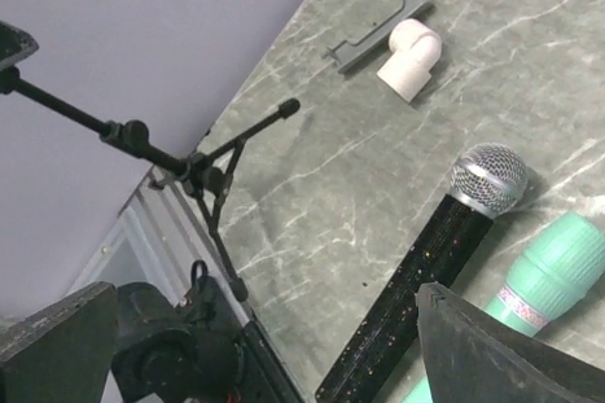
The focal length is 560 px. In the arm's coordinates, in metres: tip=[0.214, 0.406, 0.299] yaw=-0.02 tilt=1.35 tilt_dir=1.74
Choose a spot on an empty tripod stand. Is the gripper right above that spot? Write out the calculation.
Empty tripod stand: at (130, 135)
Spot straight below the gripper: (574, 394)
Error right in the picture ~ -0.244 m
Error up in the picture ~ 0.200 m
Picture right, in the arm's axes = (cos(yaw), sin(yaw)) = (cos(-0.02), sin(-0.02)) = (1.000, -0.020)
Picture up, in the arm's axes = (-sin(yaw), cos(yaw)) = (0.020, 1.000)
Move = error right * picture right + error up * picture up = -0.244 * (1.000, -0.020) + 0.200 * (0.020, 1.000) = (-0.240, 0.205) m
New position = tip + move = (0.214, 0.406) + (-0.240, 0.205) = (-0.026, 0.611) m
Distance to move = sqrt((-0.240)**2 + 0.205**2) = 0.316 m
Lined up (within 0.02 m)? 0.316 >= 0.02, so no
